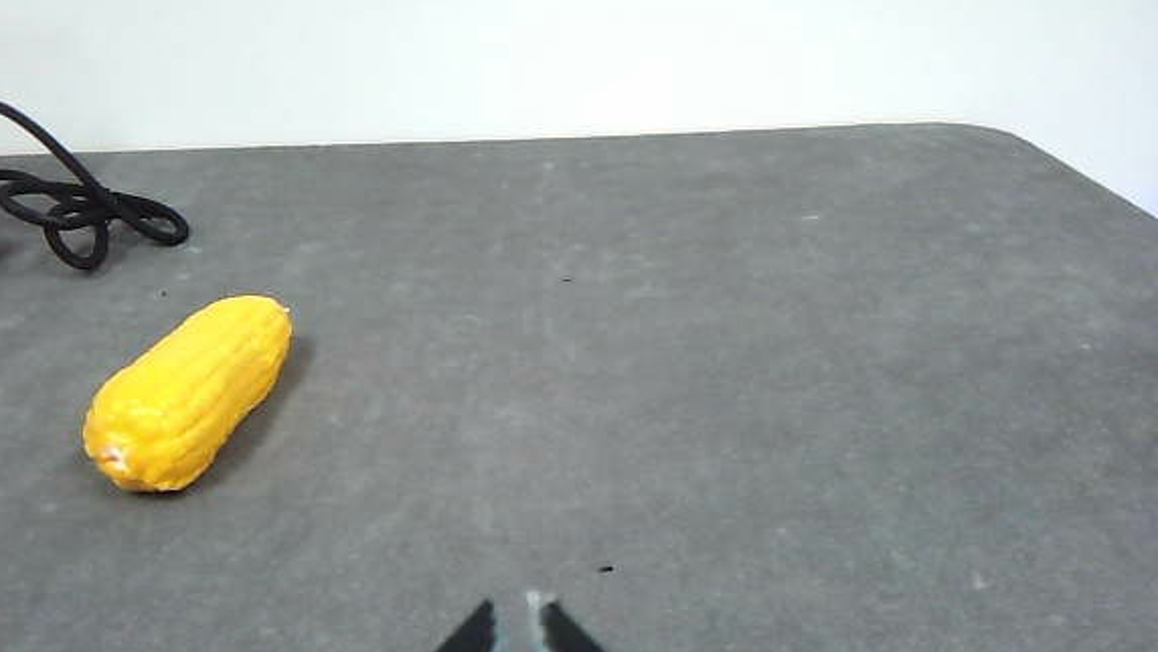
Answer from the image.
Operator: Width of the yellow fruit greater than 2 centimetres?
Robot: Yes
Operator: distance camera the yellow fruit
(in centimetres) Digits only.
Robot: 33.3
